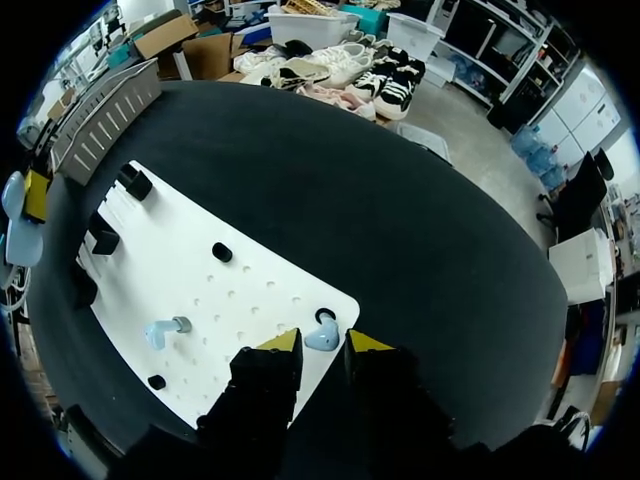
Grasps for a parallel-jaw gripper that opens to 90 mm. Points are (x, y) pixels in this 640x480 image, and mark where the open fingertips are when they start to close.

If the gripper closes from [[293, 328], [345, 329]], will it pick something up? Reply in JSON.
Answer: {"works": true}

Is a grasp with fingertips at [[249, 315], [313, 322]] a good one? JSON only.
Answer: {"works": false, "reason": "finger_hits_object"}

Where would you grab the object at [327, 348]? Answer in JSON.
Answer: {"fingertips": [[287, 322], [352, 325]]}

